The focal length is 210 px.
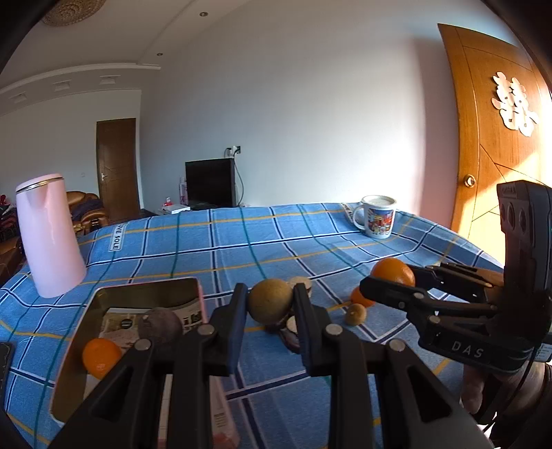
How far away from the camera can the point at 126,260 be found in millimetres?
367

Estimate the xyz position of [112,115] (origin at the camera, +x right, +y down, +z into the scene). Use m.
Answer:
(-3.076, -2.370, 2.750)

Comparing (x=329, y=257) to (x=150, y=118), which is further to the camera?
(x=150, y=118)

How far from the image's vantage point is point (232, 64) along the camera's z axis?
4.889 ft

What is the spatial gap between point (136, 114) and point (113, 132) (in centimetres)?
62.8

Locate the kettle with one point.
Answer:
(48, 238)

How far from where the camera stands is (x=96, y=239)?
0.39m

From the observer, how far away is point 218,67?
1606 millimetres

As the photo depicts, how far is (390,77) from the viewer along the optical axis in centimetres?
82.4

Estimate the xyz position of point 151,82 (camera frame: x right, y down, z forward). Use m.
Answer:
(-2.161, -2.812, 2.618)

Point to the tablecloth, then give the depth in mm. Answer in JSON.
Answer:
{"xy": [311, 242], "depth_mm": 475}

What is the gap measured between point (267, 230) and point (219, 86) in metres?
1.95

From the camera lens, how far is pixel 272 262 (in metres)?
0.39

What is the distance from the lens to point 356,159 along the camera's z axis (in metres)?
1.16

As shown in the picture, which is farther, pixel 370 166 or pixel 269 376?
pixel 370 166

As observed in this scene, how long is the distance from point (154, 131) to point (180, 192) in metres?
1.53

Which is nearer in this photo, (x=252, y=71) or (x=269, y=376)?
(x=269, y=376)

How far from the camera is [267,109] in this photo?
4.726 feet

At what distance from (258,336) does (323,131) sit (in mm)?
1343
